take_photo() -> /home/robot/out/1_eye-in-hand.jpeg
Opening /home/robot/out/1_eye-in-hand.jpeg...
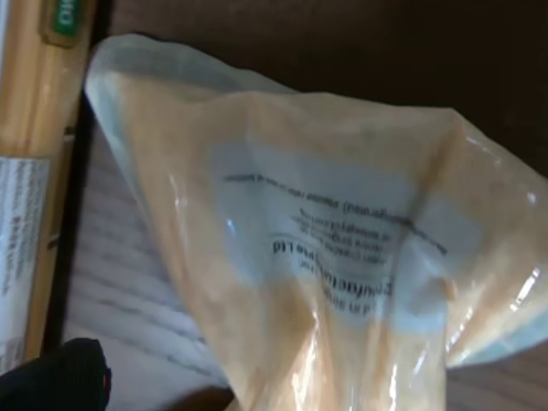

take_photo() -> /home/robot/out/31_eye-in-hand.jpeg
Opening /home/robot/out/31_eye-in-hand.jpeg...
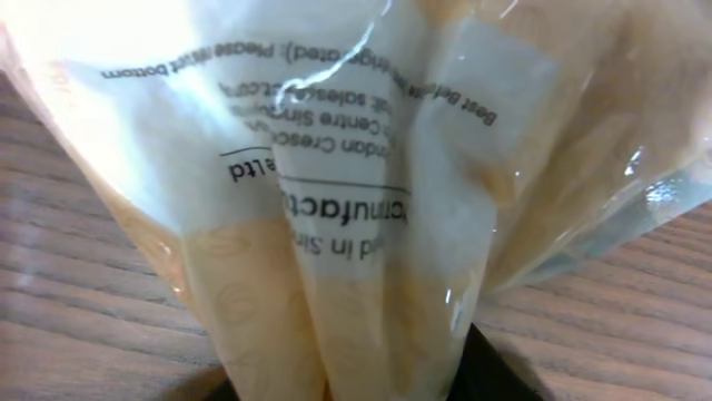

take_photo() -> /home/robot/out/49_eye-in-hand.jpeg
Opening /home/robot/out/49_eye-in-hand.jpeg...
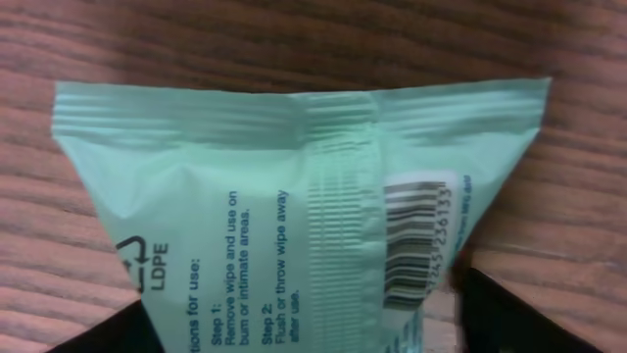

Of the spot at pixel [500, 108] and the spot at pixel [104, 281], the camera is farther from the spot at pixel [104, 281].
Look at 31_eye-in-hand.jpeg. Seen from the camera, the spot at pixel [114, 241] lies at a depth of three inches.
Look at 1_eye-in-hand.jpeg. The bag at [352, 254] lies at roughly four inches from the camera.
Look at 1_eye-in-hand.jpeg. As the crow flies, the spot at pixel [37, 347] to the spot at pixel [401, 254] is four inches.
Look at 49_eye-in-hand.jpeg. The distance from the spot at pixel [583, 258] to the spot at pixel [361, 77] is four inches.
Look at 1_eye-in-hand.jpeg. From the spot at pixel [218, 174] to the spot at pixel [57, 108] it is two inches.
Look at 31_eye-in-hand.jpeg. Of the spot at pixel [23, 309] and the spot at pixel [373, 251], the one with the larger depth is the spot at pixel [23, 309].
